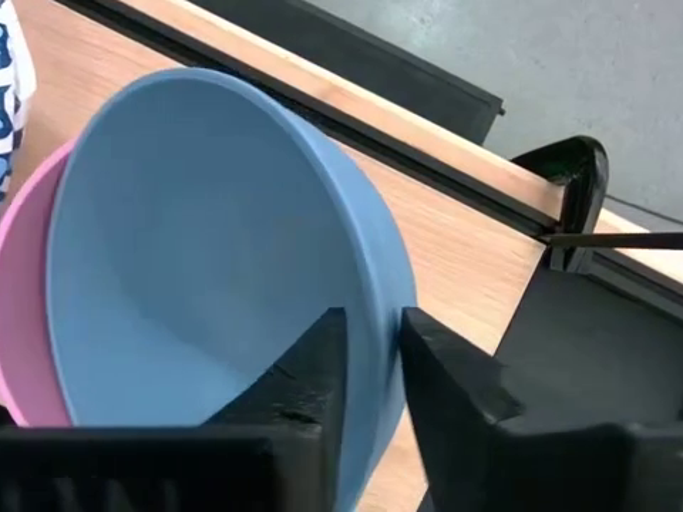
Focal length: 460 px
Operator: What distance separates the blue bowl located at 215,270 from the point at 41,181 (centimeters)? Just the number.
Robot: 7.1
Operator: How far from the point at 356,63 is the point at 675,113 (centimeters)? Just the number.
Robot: 90.9
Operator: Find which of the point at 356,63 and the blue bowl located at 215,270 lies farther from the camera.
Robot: point at 356,63
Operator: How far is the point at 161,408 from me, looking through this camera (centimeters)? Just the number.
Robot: 17.1
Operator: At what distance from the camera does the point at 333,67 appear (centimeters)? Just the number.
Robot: 64.7
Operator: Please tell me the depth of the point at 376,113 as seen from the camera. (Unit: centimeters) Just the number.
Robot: 27.6
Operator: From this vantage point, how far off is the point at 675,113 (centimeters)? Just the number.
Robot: 110.8
